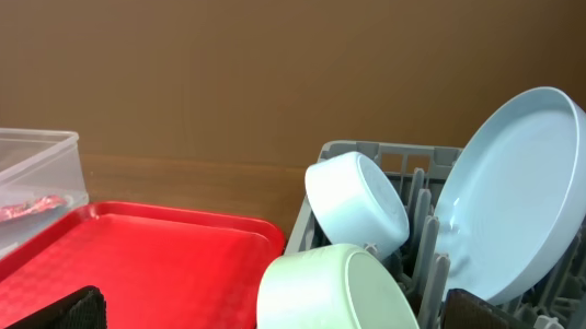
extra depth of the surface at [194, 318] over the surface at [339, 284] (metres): 0.134
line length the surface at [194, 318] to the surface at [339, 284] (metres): 0.194
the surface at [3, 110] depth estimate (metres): 0.697
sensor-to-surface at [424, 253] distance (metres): 0.330
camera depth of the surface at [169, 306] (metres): 0.333
